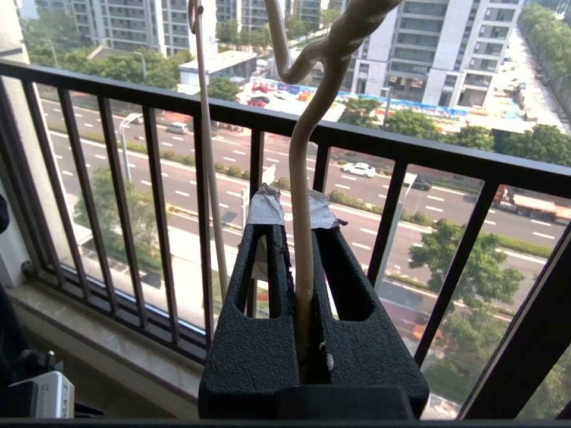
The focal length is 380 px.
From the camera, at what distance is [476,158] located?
0.506 m

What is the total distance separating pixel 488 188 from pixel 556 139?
0.107m

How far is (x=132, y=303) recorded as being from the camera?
3.743 feet

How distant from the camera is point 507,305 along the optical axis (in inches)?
24.73

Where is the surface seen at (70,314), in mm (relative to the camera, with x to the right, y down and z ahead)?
(-676, 314, 1152)

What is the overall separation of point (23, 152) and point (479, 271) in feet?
3.615

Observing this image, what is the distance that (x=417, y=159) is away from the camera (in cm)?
54.1

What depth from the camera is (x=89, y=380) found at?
3.826ft

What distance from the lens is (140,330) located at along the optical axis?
1083mm

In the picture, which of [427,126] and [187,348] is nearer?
[427,126]

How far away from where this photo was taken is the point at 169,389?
1005 mm

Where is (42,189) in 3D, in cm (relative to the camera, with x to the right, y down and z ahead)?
(-71.1, -7.0, 106.8)

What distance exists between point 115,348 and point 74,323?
175 millimetres

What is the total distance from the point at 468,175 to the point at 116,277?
994 mm

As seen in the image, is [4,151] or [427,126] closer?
[427,126]

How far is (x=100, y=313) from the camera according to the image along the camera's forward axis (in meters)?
1.160

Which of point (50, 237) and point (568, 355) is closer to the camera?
point (568, 355)
